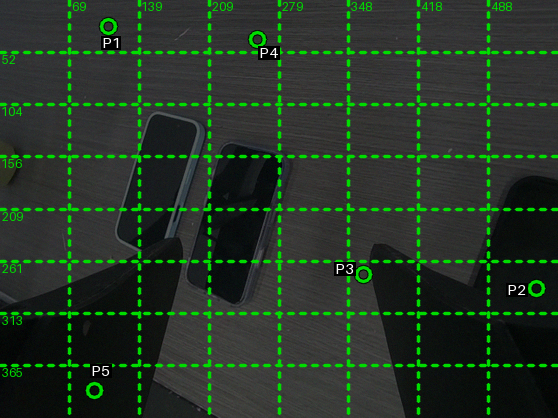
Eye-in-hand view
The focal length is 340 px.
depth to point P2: 9.2 inches
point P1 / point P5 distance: 18.8 inches
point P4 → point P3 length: 9.8 inches
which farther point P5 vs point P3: point P3
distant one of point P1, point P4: point P1
